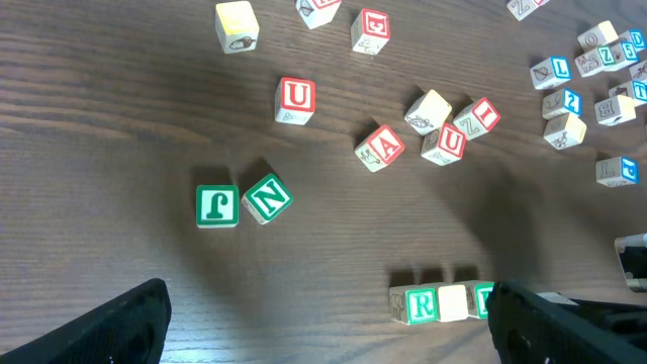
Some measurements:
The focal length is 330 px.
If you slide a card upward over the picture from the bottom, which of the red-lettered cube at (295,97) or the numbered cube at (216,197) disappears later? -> the red-lettered cube
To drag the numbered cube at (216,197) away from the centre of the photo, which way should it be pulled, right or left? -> left
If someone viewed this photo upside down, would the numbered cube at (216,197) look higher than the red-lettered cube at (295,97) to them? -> yes
